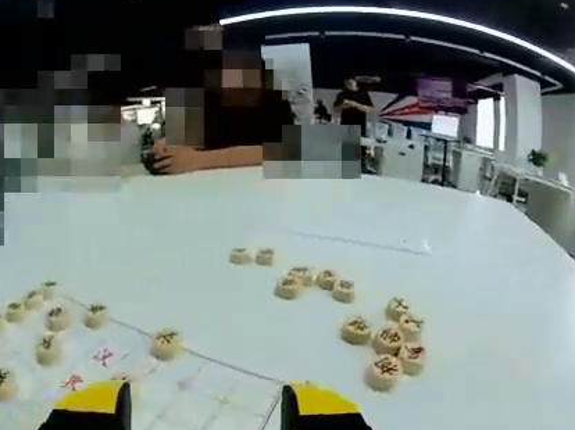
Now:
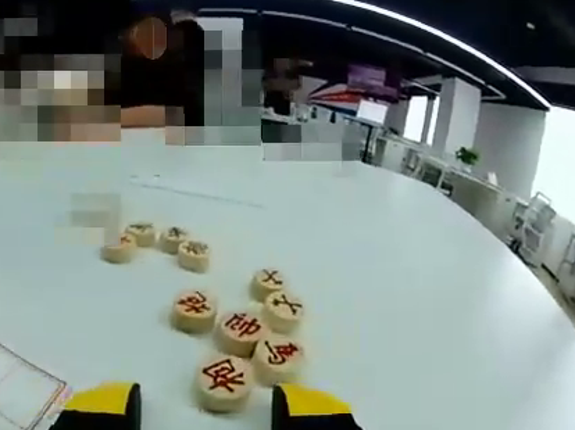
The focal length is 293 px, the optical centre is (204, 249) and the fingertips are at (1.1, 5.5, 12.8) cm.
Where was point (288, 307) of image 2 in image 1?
[414, 324]
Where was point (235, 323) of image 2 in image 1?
[385, 335]
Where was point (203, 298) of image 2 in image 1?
[363, 321]
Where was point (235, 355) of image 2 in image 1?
[388, 355]
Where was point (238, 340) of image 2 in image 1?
[389, 346]
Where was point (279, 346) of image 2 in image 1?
[413, 348]
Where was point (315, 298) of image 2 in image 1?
[433, 317]
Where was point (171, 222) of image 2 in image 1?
[317, 264]
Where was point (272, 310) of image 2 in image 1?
[404, 326]
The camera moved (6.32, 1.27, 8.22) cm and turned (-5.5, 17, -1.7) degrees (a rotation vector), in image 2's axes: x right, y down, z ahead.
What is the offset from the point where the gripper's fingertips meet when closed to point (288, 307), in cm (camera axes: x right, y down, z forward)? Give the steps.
Match in image 1: (414, 324)
Lens distortion: too large to triangulate
Depth by eye ≈ 16.5 cm
Right of the camera ≈ 4.9 cm
Down from the camera ≈ 3.4 cm
Offset = (right, down, depth) - fingertips = (4.9, 3.4, 16.5) - (1.1, 5.5, 12.8) = (3.8, -2.1, 3.7) cm
Between the fingers? no
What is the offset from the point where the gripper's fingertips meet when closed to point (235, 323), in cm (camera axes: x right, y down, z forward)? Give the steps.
Match in image 1: (385, 335)
Lens distortion: too large to triangulate
Depth by eye ≈ 15.1 cm
Right of the camera ≈ 1.7 cm
Down from the camera ≈ 4.0 cm
Offset = (right, down, depth) - fingertips = (1.7, 4.0, 15.1) - (1.1, 5.5, 12.8) = (0.6, -1.5, 2.3) cm
Between the fingers? no
